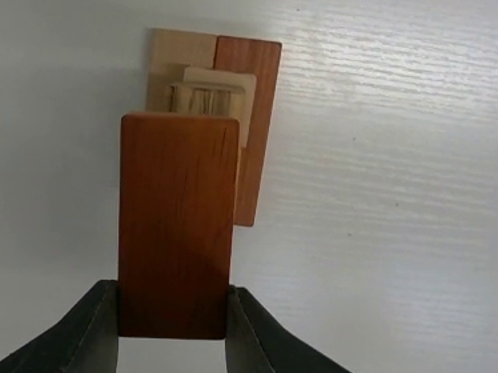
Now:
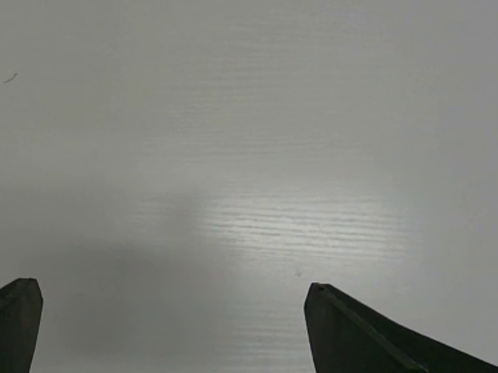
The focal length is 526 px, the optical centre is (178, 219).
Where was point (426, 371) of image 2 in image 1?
on the gripper
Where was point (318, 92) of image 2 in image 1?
out of view
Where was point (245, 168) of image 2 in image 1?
out of view
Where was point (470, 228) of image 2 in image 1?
out of view
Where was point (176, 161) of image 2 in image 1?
out of view
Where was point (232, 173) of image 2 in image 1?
out of view
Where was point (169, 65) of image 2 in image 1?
out of view
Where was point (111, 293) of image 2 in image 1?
out of view
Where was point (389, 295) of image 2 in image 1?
out of view
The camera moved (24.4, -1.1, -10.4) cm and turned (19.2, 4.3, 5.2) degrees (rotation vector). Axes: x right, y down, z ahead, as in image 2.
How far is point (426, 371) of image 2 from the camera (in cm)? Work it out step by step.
In image 1: it moves with the camera, so can't triangulate
Depth ~ 8.3 cm
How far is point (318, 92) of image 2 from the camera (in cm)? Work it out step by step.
In image 1: out of view, so can't triangulate
Depth ~ 36.9 cm
